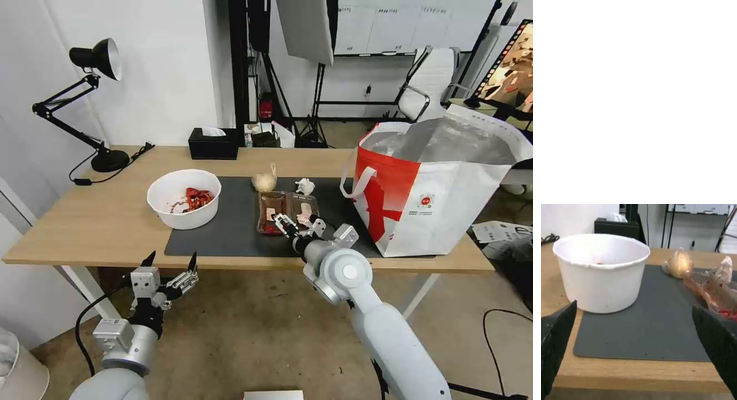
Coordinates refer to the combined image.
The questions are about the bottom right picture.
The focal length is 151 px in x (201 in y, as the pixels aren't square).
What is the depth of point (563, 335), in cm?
10.7
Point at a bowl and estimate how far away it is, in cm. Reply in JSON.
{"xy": [601, 269], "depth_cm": 27.8}
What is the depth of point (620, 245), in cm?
45.5
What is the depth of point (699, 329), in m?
0.11
